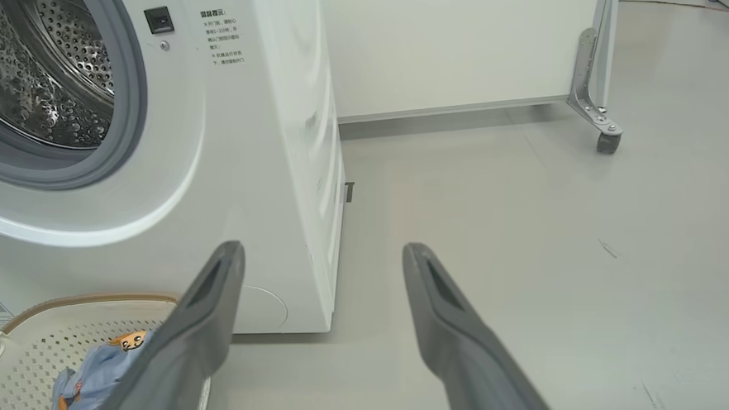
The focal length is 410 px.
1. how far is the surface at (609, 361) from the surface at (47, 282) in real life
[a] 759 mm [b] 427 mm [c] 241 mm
[a]
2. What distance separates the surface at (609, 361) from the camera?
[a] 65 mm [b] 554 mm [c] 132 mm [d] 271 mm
[b]
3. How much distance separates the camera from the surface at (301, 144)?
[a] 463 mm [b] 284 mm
[a]
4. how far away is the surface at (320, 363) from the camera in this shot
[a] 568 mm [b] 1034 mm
[a]
